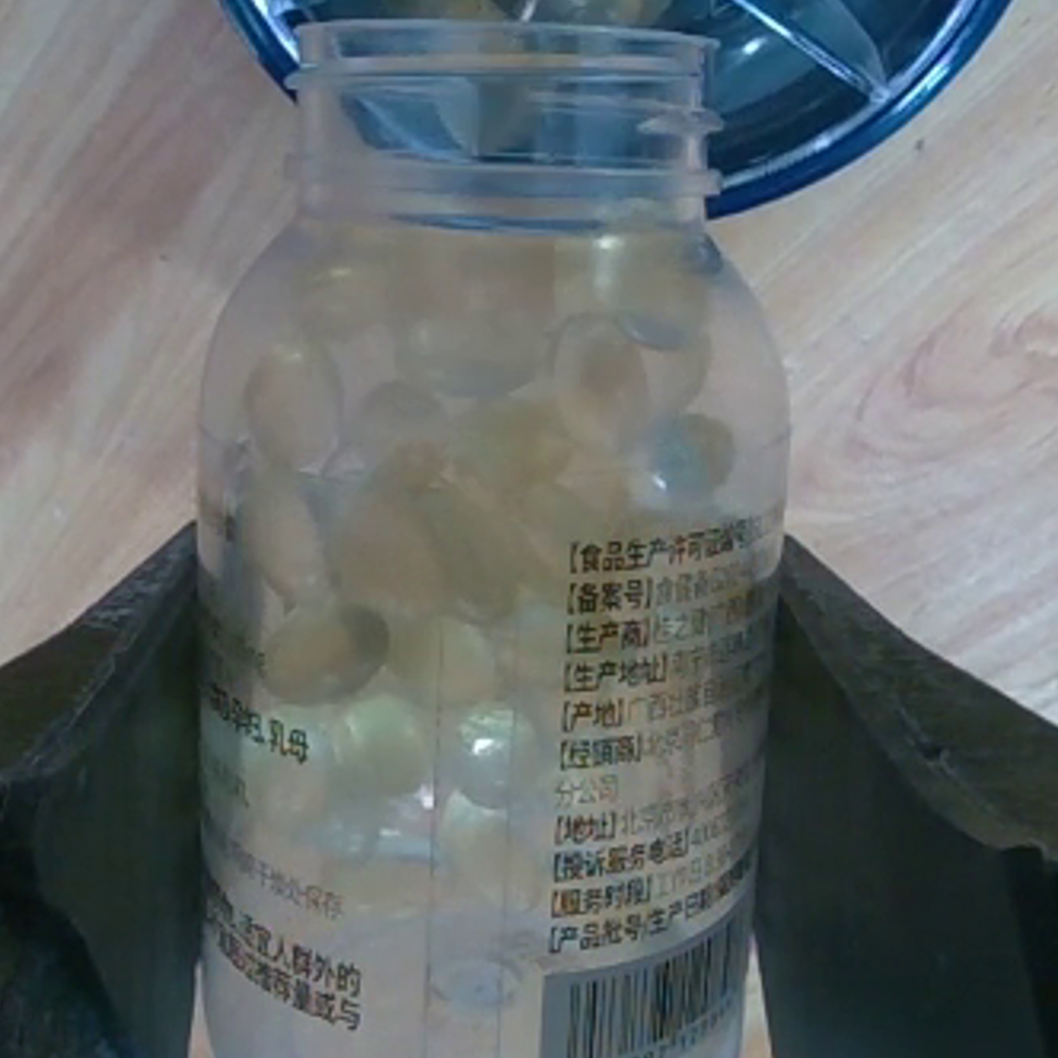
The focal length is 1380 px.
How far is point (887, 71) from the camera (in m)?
0.12
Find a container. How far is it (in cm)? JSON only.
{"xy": [492, 489], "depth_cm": 9.8}
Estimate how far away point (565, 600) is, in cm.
9.9
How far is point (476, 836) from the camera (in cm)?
10.2
